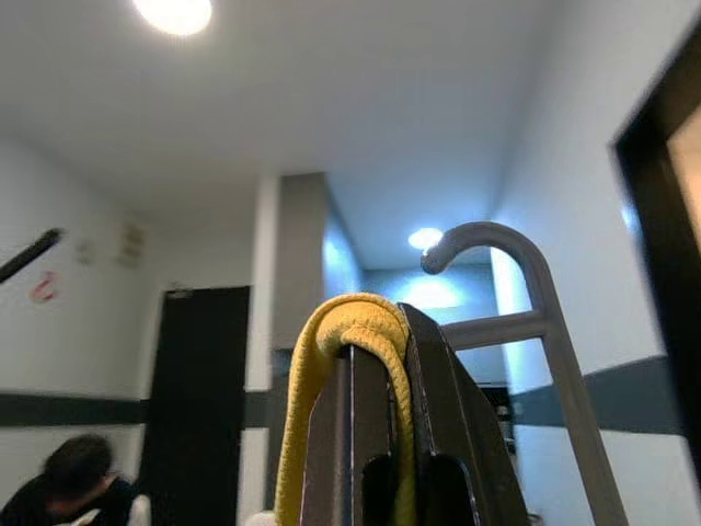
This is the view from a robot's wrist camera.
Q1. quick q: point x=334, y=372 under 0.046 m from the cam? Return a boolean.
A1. False

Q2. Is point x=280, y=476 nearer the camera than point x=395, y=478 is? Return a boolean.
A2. False

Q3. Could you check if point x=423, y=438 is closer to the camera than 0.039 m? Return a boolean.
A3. False

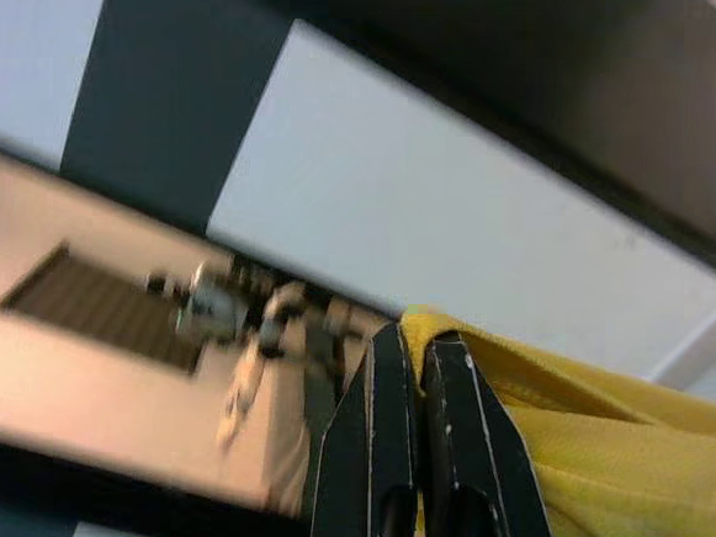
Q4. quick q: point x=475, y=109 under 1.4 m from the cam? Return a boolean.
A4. True

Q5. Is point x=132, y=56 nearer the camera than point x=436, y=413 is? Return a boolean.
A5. False

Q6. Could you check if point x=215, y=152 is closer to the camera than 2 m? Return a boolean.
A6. True

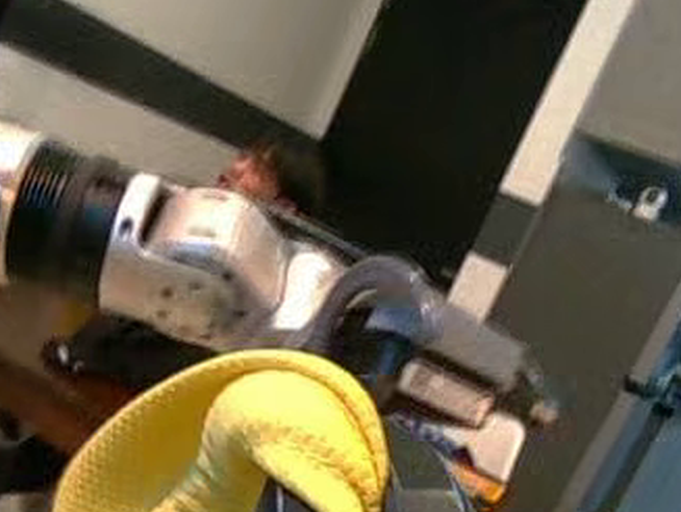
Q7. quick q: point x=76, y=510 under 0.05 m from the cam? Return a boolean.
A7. False

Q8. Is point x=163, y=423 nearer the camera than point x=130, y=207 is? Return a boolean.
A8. True

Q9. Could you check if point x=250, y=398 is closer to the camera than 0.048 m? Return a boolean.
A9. False

